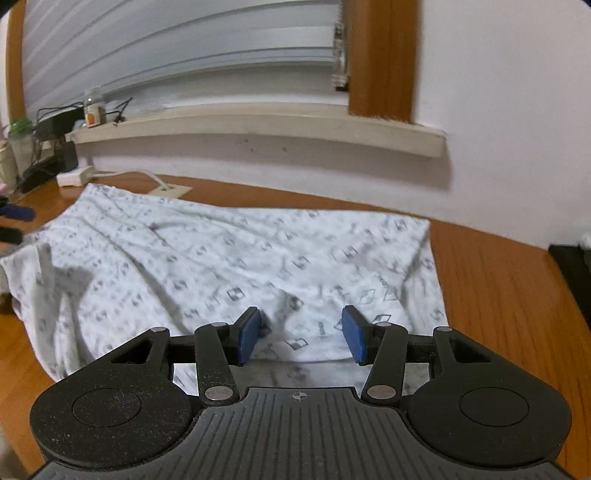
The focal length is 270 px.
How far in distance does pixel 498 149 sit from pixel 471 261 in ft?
0.45

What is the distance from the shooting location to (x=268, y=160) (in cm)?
36.0

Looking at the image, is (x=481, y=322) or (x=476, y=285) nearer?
(x=481, y=322)

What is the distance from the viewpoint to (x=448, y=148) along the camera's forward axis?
0.27 metres

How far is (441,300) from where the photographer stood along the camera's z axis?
0.19 m

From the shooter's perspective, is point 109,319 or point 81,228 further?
point 81,228

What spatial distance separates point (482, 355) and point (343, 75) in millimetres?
344

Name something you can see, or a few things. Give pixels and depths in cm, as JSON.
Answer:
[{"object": "garment", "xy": [221, 259], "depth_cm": 22.3}]

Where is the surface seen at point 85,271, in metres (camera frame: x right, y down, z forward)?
(-0.197, 0.020, 0.193)

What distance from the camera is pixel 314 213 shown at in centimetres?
25.7

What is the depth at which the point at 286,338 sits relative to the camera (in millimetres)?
159

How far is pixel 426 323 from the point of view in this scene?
17.4 cm

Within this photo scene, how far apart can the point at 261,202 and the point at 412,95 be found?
0.733ft

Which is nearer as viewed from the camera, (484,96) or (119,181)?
(484,96)

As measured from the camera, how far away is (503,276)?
0.23m

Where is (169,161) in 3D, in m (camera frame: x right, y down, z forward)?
(-0.227, -0.150, 0.417)

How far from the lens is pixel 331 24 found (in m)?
0.28

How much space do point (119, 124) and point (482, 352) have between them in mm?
528
